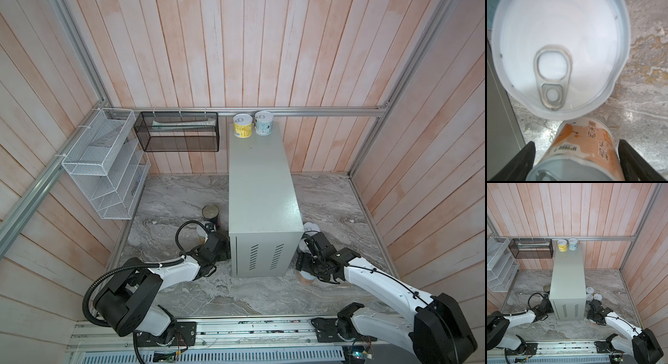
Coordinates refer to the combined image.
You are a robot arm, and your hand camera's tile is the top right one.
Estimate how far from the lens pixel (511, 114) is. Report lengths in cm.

13.7 cm

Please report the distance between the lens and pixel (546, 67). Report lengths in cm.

5.6 cm

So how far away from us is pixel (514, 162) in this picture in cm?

6.8 cm

